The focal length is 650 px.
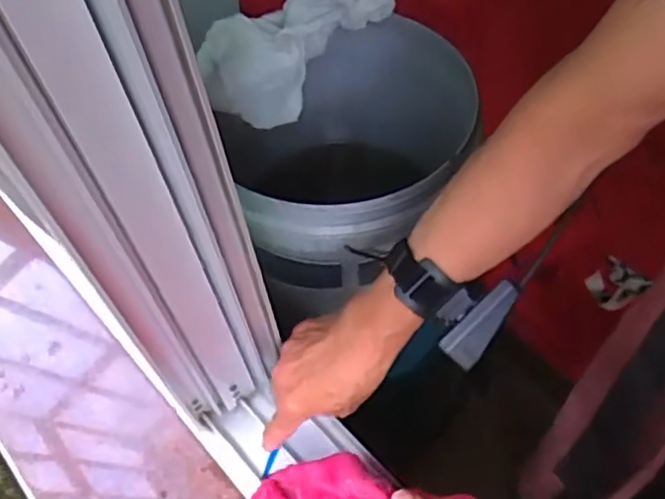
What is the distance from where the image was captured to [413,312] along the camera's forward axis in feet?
1.466

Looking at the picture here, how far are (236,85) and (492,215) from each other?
0.373 m

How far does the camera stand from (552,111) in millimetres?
374

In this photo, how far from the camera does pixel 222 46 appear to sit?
25.91 inches

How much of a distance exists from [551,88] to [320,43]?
0.384 m

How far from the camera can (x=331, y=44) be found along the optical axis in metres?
0.719

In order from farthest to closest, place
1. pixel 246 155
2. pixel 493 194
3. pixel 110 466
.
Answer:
pixel 246 155 → pixel 110 466 → pixel 493 194

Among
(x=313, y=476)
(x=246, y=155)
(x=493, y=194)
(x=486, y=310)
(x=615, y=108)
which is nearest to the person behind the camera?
(x=615, y=108)

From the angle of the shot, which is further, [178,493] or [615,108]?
[178,493]

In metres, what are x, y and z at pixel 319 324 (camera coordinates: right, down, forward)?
(-0.010, 0.057, 0.509)

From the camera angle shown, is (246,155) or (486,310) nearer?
(486,310)

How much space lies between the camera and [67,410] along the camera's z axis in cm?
65.9

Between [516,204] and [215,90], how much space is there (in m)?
0.388

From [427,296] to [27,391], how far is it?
453 millimetres

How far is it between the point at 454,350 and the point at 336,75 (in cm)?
40.8

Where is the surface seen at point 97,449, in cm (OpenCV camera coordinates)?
(-22.0, 18.7, 63.3)

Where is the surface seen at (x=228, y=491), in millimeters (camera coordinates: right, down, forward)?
(-92, 213, 596)

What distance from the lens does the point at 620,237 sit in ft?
3.221

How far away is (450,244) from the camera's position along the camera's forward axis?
0.426m

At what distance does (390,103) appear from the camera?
2.574 ft

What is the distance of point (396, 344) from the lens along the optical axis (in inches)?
18.25

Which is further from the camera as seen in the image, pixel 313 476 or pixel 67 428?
pixel 67 428

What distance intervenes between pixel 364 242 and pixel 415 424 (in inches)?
18.90
